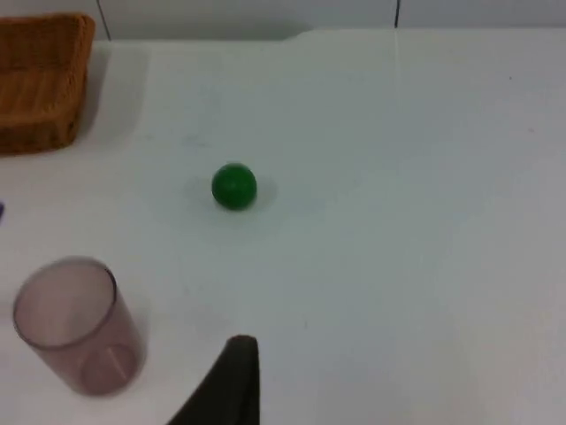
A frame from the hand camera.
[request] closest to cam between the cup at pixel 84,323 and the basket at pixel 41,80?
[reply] the cup
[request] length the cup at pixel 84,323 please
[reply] 10.6 cm
